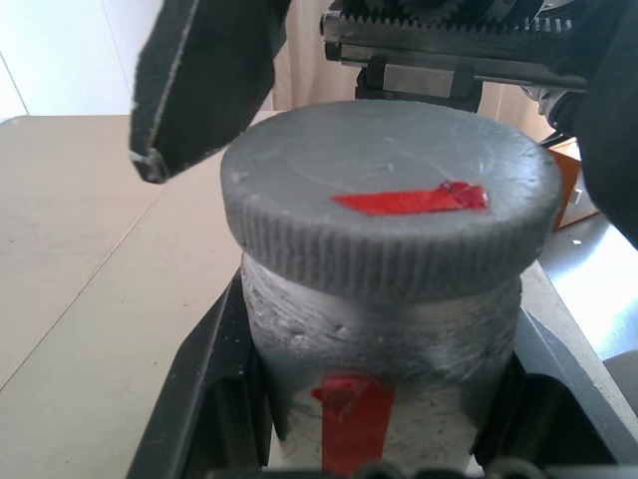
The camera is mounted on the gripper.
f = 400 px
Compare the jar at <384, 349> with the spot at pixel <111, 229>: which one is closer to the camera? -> Should be the jar at <384, 349>.
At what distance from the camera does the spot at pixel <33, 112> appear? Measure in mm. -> Depth: 797 mm.
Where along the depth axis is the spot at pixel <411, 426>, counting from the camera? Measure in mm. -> It's about 61 mm away.
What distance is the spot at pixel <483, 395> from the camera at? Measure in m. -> 0.062 m or so.
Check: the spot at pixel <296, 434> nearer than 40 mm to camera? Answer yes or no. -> no
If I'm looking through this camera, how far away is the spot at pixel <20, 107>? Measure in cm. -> Roughly 76.8 cm from the viewpoint.
